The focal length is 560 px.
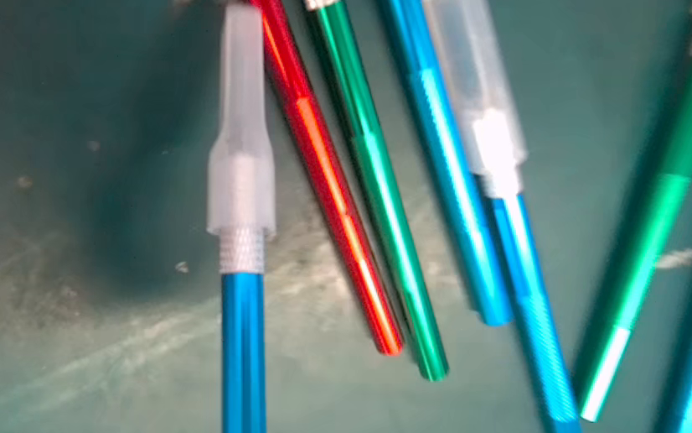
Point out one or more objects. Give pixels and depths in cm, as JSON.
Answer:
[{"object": "blue carving knife", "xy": [242, 372], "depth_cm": 9.2}]

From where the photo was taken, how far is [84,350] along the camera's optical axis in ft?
0.43

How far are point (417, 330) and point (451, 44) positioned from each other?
2.65 inches

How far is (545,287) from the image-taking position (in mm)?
165

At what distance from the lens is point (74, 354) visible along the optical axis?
0.434ft

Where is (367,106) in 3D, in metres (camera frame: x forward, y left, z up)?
(0.128, -0.004, 0.023)

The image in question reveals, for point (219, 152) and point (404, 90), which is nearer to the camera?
point (219, 152)

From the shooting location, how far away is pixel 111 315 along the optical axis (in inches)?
5.18

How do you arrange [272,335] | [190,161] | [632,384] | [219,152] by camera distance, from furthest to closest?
[632,384] > [272,335] > [190,161] > [219,152]

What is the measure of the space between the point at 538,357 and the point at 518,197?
0.04 metres

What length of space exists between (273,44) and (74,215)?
5.8 cm

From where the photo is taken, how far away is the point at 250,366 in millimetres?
92

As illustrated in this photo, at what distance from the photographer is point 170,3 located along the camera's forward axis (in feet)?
0.37

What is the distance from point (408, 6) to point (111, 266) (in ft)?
0.29

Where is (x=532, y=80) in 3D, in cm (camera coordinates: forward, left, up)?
(14.3, -4.3, 3.1)

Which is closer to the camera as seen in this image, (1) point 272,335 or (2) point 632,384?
(1) point 272,335

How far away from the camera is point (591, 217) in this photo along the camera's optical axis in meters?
0.16

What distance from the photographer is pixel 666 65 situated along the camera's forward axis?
15.2 centimetres
